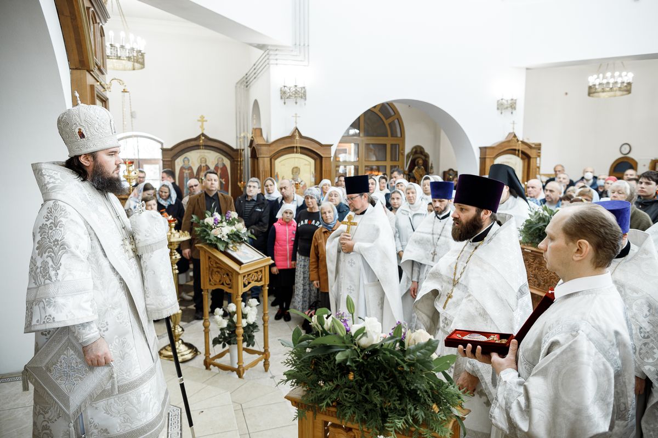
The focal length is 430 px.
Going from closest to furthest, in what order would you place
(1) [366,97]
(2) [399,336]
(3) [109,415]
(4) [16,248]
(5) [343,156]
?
(2) [399,336] < (3) [109,415] < (4) [16,248] < (1) [366,97] < (5) [343,156]

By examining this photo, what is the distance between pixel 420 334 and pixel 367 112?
14135 millimetres

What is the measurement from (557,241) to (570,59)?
447 inches

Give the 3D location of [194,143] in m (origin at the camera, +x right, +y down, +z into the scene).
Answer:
(-3.72, -2.10, 11.76)

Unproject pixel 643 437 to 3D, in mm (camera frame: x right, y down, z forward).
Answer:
(1430, 996, 1934)

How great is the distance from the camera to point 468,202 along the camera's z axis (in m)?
2.67

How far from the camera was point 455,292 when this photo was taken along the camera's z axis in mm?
2678

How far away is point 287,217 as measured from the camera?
230 inches

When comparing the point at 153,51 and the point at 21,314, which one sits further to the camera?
the point at 153,51

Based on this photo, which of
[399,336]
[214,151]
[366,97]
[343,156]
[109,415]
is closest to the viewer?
[399,336]

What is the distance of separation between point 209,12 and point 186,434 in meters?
6.59

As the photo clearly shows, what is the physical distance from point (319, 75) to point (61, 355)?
8496mm

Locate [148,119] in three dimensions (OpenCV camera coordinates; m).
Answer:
(-4.98, -2.74, 11.72)

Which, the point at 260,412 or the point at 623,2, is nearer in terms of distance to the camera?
the point at 260,412

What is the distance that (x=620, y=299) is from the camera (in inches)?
61.2

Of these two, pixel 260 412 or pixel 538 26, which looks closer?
pixel 260 412

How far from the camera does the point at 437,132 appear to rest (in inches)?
643

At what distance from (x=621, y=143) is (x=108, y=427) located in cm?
1718

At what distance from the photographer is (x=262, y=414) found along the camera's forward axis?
11.7 ft

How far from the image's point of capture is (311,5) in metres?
9.34

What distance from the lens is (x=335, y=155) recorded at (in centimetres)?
1487

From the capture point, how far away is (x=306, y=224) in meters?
5.64

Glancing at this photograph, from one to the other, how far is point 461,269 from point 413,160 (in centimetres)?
1364
